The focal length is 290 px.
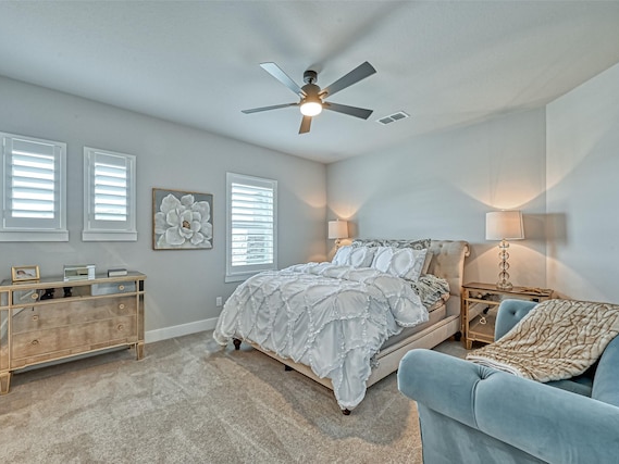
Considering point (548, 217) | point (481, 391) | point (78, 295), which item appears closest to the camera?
point (481, 391)

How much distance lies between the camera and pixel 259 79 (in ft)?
8.79

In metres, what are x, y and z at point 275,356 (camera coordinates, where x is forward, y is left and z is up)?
(2.74, 0.32, -1.18)

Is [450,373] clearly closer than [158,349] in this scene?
Yes

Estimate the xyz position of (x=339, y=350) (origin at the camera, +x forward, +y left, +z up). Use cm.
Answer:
(215, -22, -87)

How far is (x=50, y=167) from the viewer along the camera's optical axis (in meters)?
2.85

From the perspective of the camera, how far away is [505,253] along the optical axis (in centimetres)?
340

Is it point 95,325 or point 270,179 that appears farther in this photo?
point 270,179

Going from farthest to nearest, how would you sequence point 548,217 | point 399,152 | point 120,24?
point 399,152 → point 548,217 → point 120,24

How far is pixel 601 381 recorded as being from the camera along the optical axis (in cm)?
112

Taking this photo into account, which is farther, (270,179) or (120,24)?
(270,179)

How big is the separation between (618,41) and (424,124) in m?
1.79

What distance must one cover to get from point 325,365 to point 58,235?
115 inches

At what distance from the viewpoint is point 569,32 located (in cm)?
211

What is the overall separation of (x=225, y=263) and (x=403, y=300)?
2.58 meters

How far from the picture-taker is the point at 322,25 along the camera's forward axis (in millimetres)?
2015

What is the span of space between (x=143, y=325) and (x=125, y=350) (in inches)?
21.5

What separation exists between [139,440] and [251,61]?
2872mm

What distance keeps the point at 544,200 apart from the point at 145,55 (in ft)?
13.7

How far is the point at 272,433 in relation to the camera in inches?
74.8

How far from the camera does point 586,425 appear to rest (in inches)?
29.7

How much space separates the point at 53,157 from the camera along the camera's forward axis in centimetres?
287

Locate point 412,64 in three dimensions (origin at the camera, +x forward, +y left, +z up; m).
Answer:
(2.49, -0.87, 1.42)
